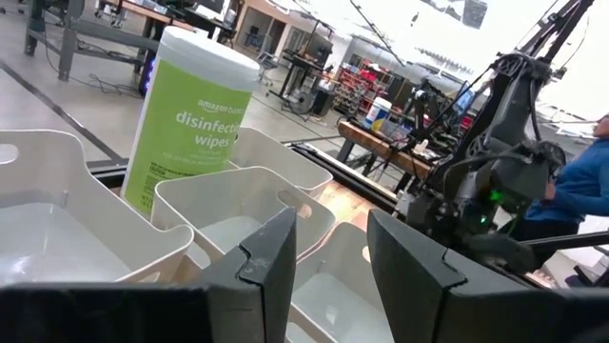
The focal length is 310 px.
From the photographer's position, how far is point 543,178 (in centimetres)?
35.8

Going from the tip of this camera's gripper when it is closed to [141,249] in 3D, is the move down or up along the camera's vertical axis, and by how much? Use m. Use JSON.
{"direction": "down", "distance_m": 0.049}

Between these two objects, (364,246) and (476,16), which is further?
(476,16)

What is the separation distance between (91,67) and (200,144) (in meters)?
4.054

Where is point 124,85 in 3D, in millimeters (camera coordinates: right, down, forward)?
(-1988, -967, 3332)

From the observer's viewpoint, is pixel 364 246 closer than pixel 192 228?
No

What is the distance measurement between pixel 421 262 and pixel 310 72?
5.209 m

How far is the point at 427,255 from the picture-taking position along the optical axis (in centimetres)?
7.1

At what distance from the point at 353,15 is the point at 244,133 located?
4896 mm

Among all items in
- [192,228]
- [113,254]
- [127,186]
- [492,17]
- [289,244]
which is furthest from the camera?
[492,17]

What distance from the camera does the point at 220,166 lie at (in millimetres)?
368

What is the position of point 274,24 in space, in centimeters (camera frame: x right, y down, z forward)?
(-51.3, -239.3, 491.0)

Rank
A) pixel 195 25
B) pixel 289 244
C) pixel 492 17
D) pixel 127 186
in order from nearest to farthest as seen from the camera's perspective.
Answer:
pixel 289 244 → pixel 127 186 → pixel 195 25 → pixel 492 17

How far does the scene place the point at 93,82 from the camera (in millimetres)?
3061

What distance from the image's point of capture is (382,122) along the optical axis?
205.1 cm

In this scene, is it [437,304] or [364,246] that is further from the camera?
[364,246]

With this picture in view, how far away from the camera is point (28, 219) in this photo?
28.8 centimetres

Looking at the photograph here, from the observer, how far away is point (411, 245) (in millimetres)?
77

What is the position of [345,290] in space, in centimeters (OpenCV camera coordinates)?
(5.1, 15.0, 39.9)

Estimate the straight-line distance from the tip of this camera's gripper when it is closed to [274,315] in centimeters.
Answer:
4.7

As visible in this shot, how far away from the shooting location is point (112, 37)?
2927 mm

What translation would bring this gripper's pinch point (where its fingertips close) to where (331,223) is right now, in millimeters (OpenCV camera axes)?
(21, 43, 279)

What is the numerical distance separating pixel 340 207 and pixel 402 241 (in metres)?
0.590

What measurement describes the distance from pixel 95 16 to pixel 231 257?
3.993 metres

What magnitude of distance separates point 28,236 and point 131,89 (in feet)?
11.914

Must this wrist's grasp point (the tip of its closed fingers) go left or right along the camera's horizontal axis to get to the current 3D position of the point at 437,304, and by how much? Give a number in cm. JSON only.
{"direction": "right", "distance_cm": 1.7}

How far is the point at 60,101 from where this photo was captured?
2.410 m
